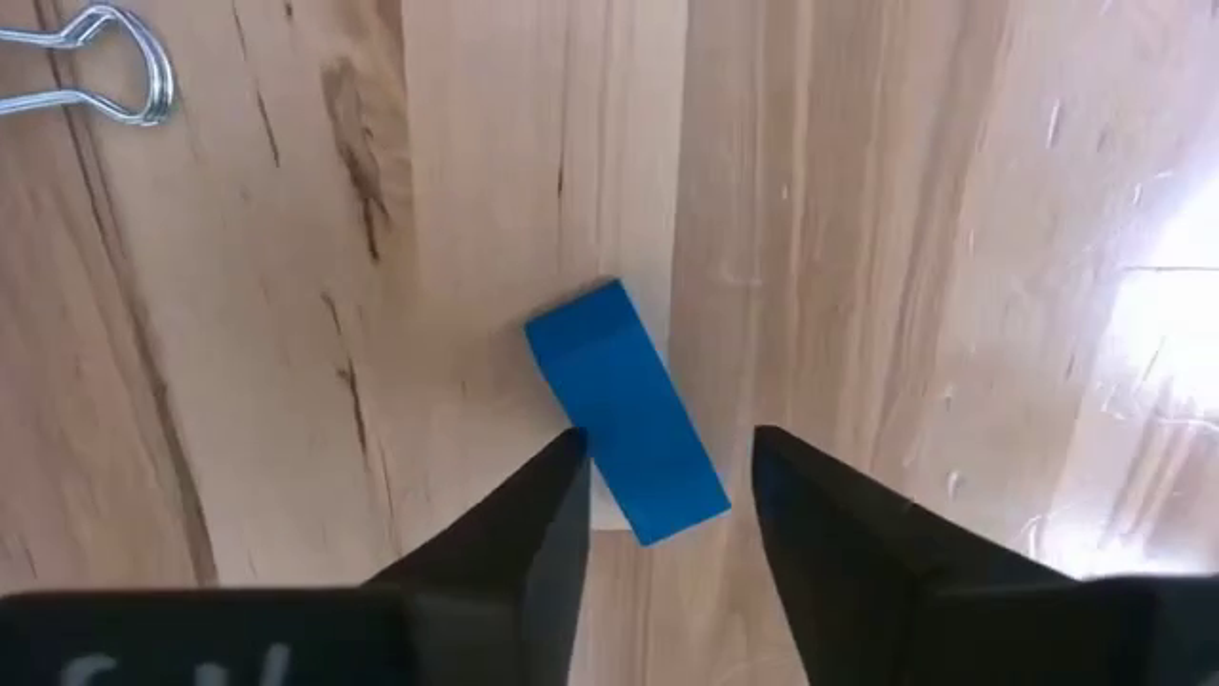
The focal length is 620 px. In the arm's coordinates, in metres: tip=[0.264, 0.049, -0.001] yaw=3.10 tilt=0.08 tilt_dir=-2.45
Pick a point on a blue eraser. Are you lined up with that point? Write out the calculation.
Blue eraser: at (599, 361)
Where the gripper would land: (679, 447)
Offset right in the image ≈ -0.015 m
Offset up in the image ≈ 0.017 m
Image right, in the arm's axes = (cos(yaw), sin(yaw)) = (cos(3.10), sin(3.10)) = (-0.999, 0.042)
Image up, in the arm's axes = (-sin(yaw), cos(yaw)) = (-0.042, -0.999)
Move = offset right × image right + offset up × image up = -0.015 × (-0.999, 0.042) + 0.017 × (-0.042, -0.999) = (0.014, -0.018) m
Target = tip + move = (0.264, 0.049) + (0.014, -0.018) = (0.278, 0.031) m
Distance to move = √(0.014² + (-0.018)²) = 0.023 m
Lined up (within 0.02 m)? 0.023 ≥ 0.02, so no
